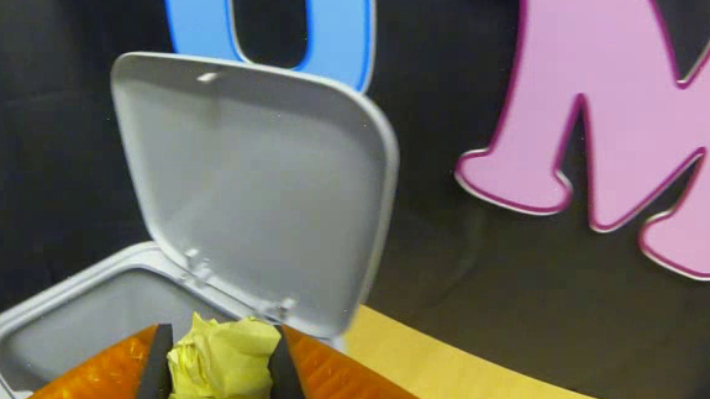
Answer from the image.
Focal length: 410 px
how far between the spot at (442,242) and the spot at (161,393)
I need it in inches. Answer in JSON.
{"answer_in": 14.0}
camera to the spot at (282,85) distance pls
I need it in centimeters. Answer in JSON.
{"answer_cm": 16.2}
